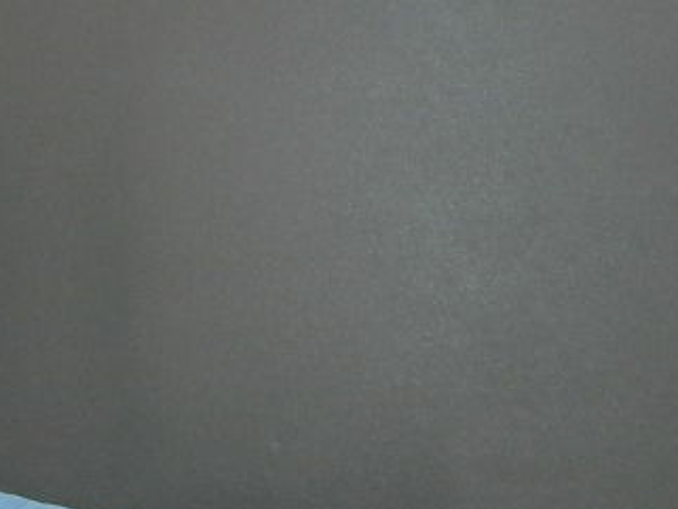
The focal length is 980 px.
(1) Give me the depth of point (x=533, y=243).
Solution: It's 12.0 inches away.
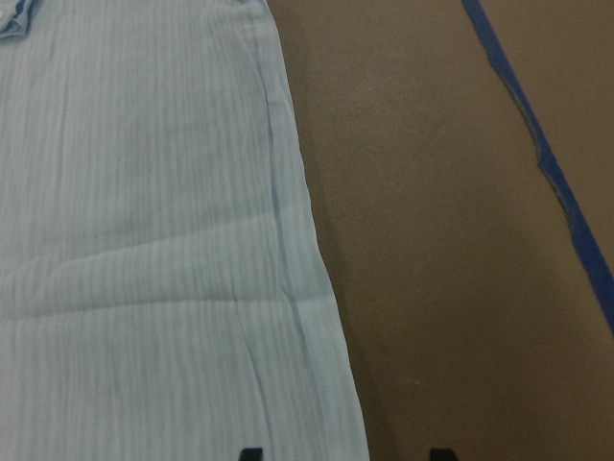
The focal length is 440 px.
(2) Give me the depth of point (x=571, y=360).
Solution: It's 7.0 inches away.
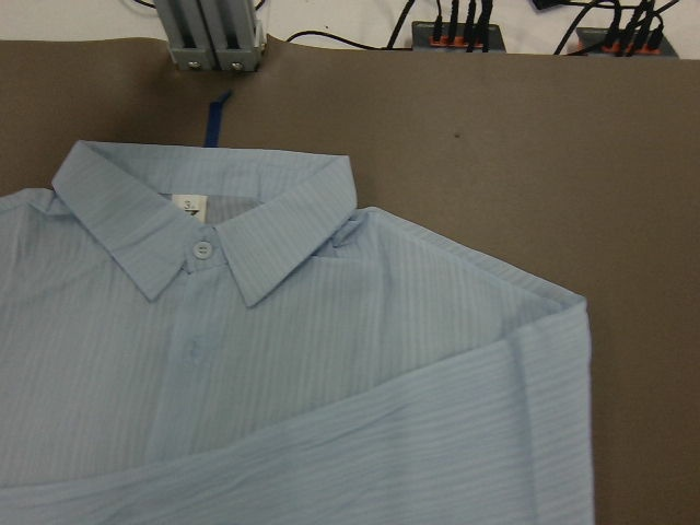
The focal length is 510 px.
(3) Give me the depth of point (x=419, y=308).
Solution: It's 13.4 inches away.
